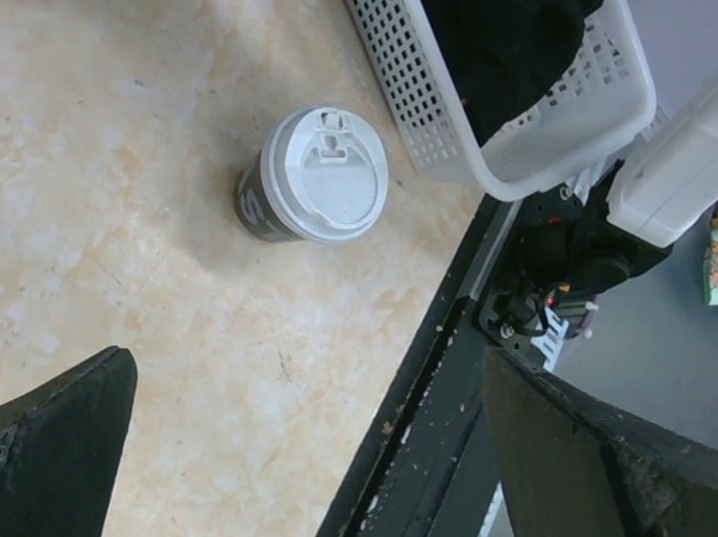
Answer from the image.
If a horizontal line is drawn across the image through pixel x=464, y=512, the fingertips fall above it.
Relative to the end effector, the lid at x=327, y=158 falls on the right.
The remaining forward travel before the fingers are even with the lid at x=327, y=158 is 23 cm.
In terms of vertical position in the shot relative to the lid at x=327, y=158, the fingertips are further down.
